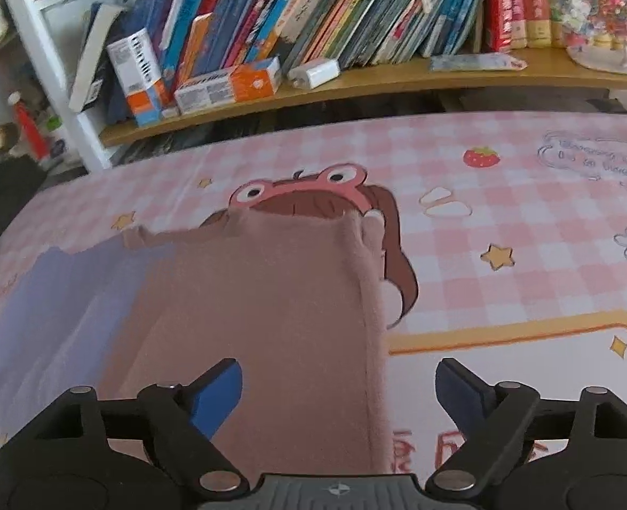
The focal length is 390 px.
If I'm looking through this camera, how far away is the surface at 394,83?
453 mm

How long would a straight line from the surface at 372,345 to the surface at 394,83 be?
354 mm

Estimate depth: the surface at 320,418.
201 mm

